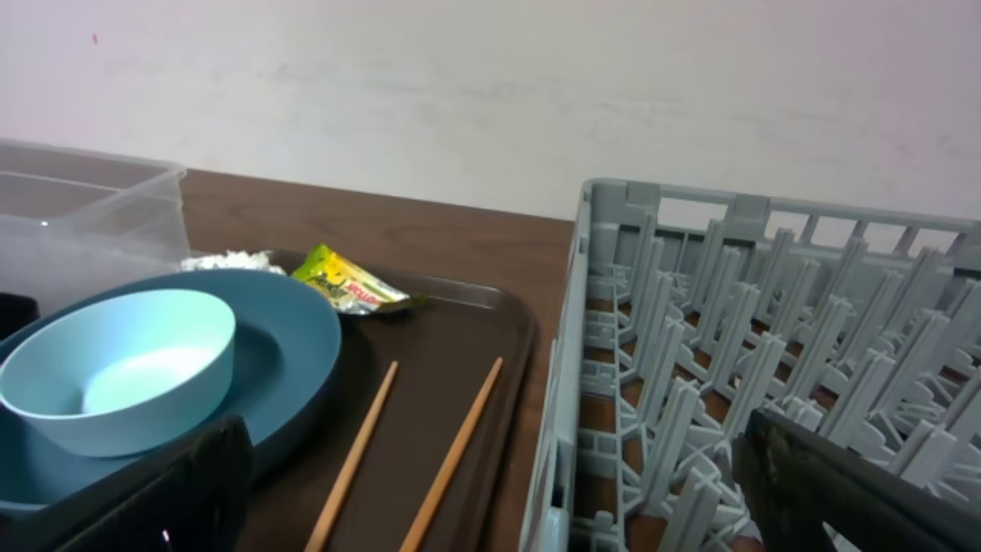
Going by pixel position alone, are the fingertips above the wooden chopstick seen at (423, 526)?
yes
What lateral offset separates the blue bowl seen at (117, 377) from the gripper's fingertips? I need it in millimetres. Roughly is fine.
left 246 millimetres
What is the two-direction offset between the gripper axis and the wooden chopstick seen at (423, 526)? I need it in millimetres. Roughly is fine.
left 33 millimetres / down 153 millimetres
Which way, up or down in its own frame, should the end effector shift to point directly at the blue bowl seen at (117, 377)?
down
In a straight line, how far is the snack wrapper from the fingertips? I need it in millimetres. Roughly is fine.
342 millimetres
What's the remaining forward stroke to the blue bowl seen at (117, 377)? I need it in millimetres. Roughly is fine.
195 millimetres
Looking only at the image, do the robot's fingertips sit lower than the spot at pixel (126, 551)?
no
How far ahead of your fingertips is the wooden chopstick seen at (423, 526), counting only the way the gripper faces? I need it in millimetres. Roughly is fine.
106 millimetres
